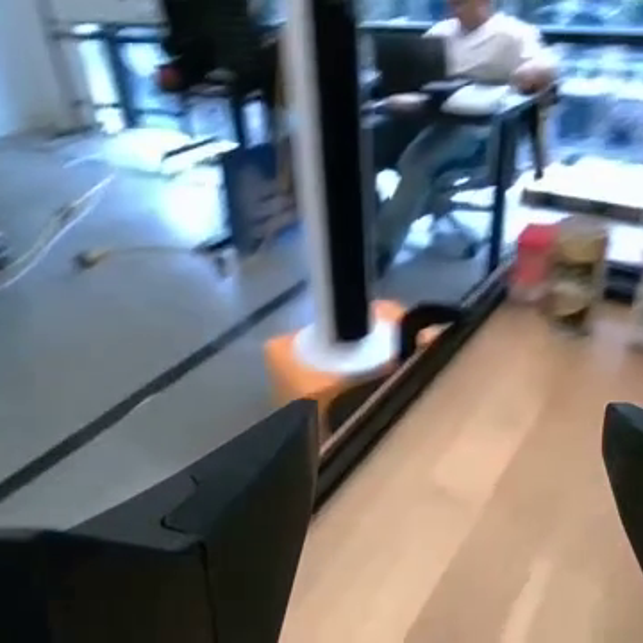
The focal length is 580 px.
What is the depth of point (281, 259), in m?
2.785
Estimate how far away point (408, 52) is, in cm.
209.2
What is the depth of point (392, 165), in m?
2.609
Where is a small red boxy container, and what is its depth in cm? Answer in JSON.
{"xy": [538, 234], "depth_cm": 61.2}
